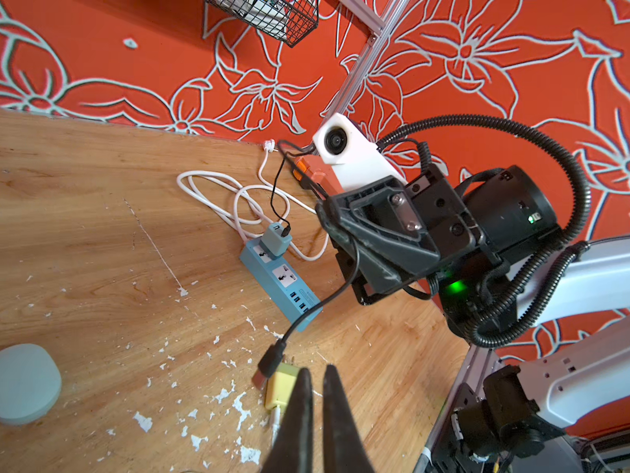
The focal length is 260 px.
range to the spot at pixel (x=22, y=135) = 38.4 cm
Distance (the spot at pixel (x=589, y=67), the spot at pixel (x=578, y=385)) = 55.4 cm
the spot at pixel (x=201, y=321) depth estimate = 34.7 cm
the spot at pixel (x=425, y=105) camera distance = 71.2 cm
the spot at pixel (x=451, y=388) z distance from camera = 51.2 cm
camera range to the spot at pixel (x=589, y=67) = 50.4 cm
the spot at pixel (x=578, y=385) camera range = 31.4 cm
